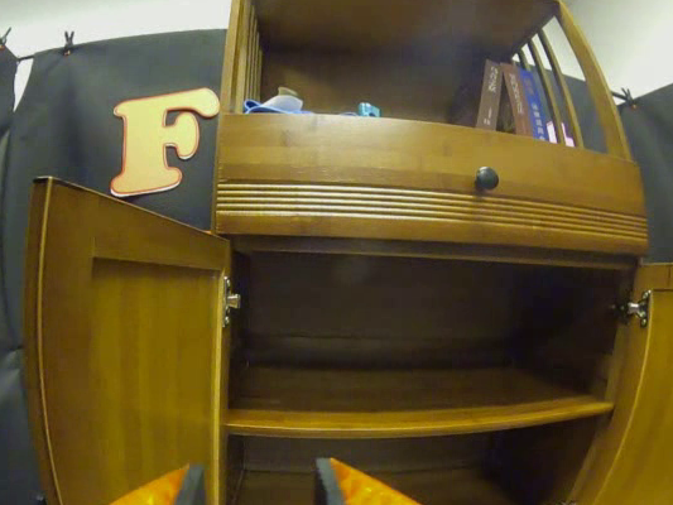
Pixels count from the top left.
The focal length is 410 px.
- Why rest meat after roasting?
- Resting lets the juices settle back into the meat so it stays moist when cut.
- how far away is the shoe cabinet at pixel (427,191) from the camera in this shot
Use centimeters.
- 41.8 cm.
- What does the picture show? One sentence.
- A wooden cabinet with its lower doors open and bare shelves inside, a few books and small items on the shelf above, and a letter F on the dark backdrop to the left.
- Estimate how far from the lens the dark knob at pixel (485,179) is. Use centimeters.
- 41.5 cm.
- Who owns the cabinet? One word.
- Unknown
